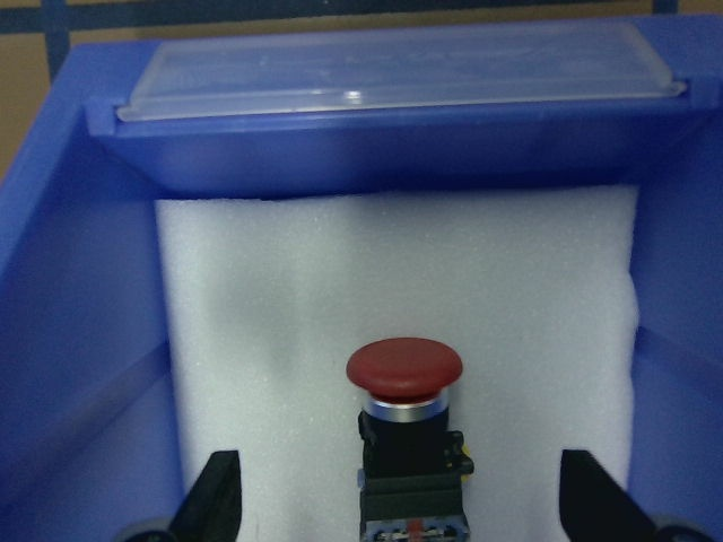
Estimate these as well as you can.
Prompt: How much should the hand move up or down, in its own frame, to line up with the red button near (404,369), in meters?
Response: 0.026 up

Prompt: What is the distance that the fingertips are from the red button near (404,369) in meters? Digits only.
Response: 0.027

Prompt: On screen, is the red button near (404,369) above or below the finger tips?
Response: above

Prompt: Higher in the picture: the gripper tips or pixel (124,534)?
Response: the gripper tips

